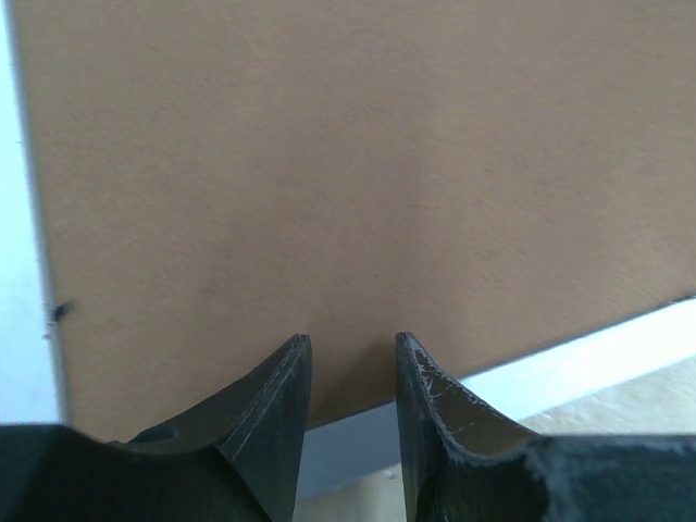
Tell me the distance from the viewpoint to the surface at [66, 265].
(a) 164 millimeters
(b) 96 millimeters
a
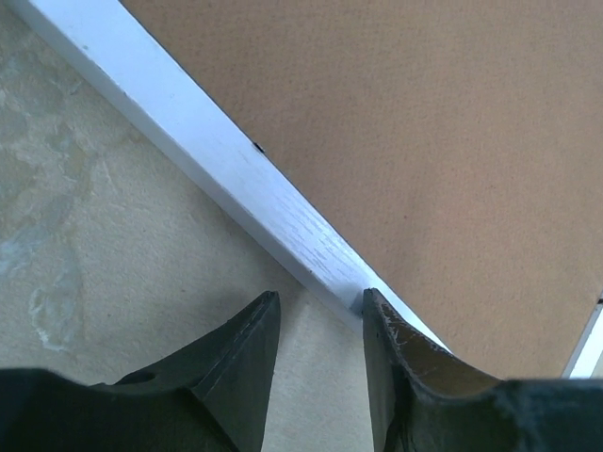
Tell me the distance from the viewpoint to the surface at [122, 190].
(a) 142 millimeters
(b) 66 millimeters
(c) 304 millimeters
a
